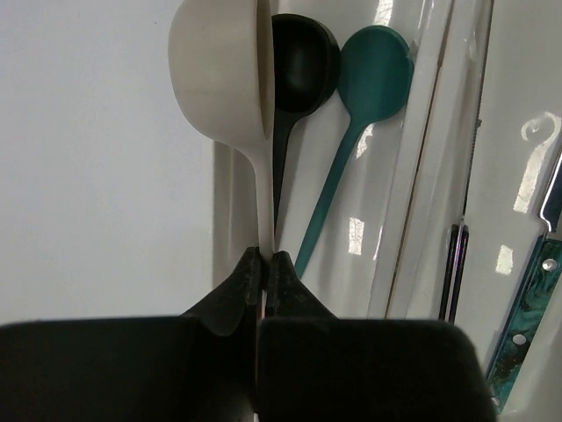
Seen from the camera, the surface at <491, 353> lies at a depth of 20 centimetres.
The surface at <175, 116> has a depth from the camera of 23 centimetres.
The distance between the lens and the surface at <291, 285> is 10 centimetres.
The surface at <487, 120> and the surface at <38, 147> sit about 34 centimetres from each other.
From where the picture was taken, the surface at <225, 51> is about 9 centimetres away.
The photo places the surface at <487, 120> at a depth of 16 centimetres.
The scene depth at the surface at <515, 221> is 17 centimetres.
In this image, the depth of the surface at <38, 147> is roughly 29 centimetres.
